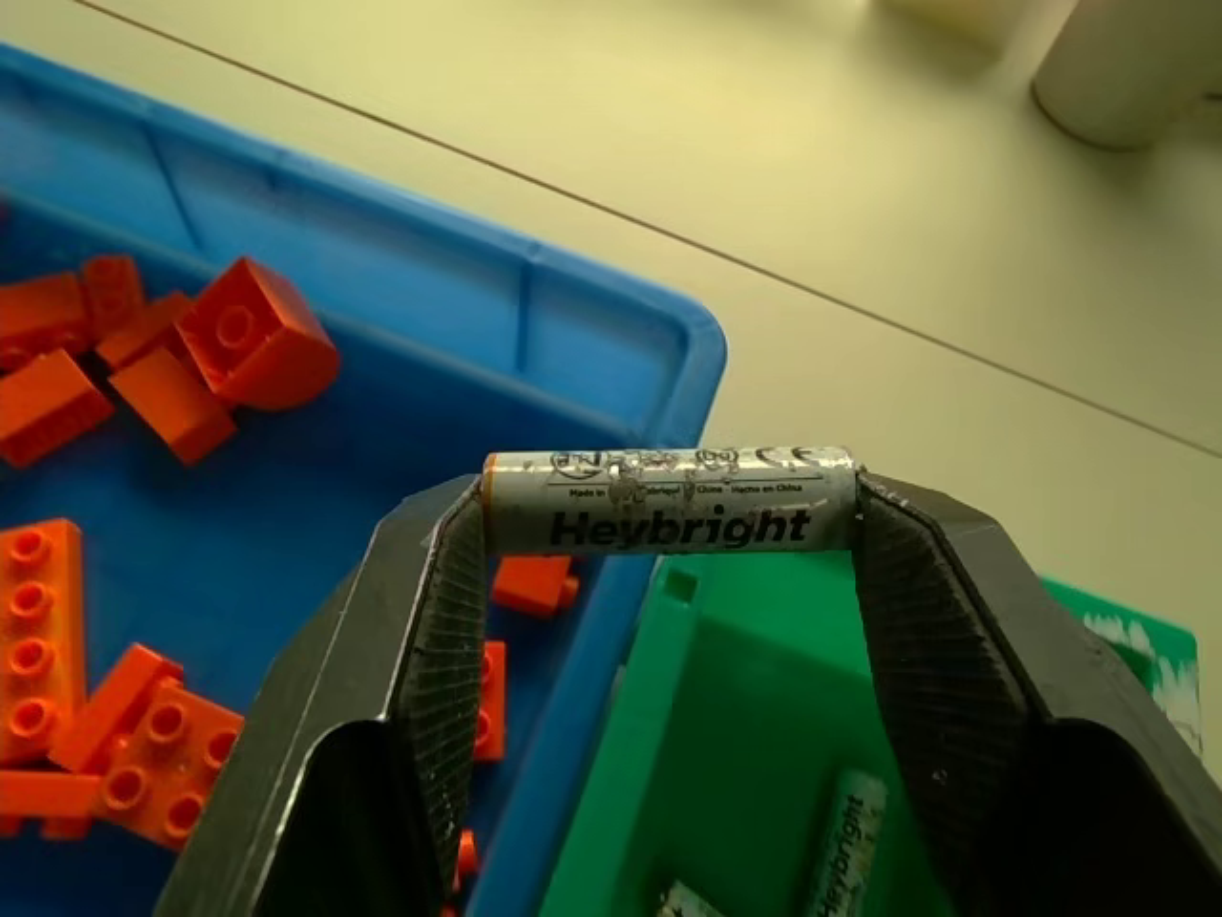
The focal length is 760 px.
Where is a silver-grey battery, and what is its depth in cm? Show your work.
Pixel: (671, 503)
Endpoints: (669, 449), (671, 550)
Size in pixels = √((671 - 669)² + (550 - 449)²) = 101 px
Physical size ≈ 1.3 cm
Distance = focal length · physical size / size in pixels = 760 · 1.3 / 101 = 9.8 cm
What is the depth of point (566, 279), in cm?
18.6
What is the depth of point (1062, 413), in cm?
26.9
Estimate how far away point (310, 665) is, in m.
0.063
